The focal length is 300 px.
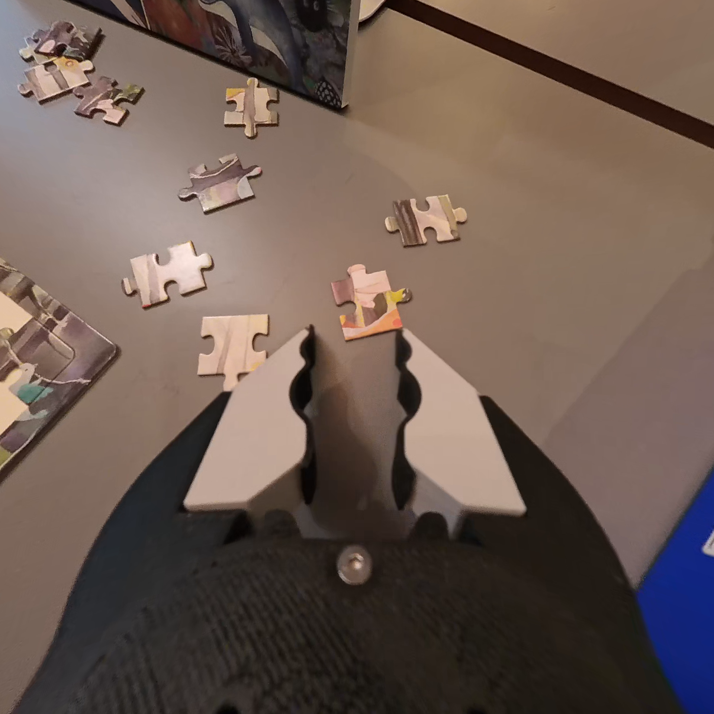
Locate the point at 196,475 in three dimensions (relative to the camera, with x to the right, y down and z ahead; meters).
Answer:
(-0.036, 0.027, 0.068)

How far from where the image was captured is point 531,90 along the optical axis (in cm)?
20.6

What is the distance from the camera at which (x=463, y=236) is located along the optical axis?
0.17m

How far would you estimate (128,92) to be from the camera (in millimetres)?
196

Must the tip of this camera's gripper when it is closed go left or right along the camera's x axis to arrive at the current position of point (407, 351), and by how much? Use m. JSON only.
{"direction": "right", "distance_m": 0.020}

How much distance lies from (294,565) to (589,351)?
175mm

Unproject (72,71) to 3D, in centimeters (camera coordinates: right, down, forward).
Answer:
(-19.0, -19.0, 20.0)

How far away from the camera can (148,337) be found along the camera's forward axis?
6.06 inches

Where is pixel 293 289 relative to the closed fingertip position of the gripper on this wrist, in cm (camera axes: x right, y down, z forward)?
(-3.5, -2.2, 1.1)

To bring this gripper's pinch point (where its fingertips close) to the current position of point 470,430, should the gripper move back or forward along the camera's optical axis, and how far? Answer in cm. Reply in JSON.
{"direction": "back", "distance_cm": 7.3}

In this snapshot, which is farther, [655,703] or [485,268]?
[485,268]

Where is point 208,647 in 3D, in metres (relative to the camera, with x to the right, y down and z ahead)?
(-0.020, 0.040, 0.041)

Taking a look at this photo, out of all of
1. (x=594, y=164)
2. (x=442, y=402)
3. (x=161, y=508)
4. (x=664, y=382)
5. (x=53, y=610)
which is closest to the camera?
(x=161, y=508)

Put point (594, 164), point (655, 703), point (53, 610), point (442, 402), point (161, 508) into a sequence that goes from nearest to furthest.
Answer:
point (655, 703) → point (161, 508) → point (442, 402) → point (53, 610) → point (594, 164)

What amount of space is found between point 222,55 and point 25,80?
131 millimetres

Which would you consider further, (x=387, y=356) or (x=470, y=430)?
(x=387, y=356)

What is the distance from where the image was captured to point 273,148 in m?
0.19

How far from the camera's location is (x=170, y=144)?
18.7cm

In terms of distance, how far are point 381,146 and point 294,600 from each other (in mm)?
226

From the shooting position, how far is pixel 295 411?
0.09 metres

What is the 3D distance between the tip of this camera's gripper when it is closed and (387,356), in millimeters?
21

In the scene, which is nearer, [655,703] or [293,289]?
[655,703]

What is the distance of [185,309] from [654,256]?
265 millimetres

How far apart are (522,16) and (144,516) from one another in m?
0.37

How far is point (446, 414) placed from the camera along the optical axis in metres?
0.09

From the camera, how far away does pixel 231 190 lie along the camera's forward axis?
0.18 meters

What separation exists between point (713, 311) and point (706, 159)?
11.0cm
